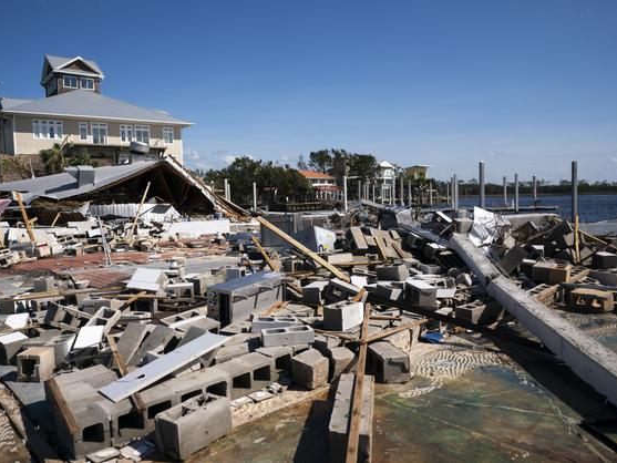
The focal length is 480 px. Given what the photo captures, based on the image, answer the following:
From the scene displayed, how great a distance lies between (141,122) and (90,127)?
4200mm

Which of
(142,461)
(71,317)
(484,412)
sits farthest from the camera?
(71,317)

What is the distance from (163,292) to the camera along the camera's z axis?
318 inches

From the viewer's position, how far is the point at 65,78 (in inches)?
1748

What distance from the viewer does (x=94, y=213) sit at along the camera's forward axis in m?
23.8

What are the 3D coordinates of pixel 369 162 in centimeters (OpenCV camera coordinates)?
(984, -1128, 7920)

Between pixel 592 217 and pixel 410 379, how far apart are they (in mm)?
58376

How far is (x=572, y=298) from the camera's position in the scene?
8570 millimetres

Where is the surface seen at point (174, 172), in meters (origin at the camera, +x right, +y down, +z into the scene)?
(-6.19, -2.73, 21.82)

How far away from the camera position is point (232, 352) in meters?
5.10

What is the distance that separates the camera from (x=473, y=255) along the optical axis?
9.62 metres

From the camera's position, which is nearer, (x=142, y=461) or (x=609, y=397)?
(x=142, y=461)

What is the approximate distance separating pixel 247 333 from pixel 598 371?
12.0 ft

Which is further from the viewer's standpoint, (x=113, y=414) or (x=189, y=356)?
(x=189, y=356)

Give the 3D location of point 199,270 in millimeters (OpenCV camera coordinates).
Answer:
(-2749, 995, 11993)

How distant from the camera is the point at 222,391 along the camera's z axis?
14.2ft

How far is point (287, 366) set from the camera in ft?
16.8

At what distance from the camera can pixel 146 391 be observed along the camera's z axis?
3.96 m

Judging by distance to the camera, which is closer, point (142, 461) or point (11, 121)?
point (142, 461)

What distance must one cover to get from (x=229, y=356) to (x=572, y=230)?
34.1ft

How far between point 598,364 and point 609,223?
21.2 meters

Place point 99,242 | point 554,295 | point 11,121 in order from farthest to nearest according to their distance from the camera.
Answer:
point 11,121, point 99,242, point 554,295

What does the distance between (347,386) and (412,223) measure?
10860 mm
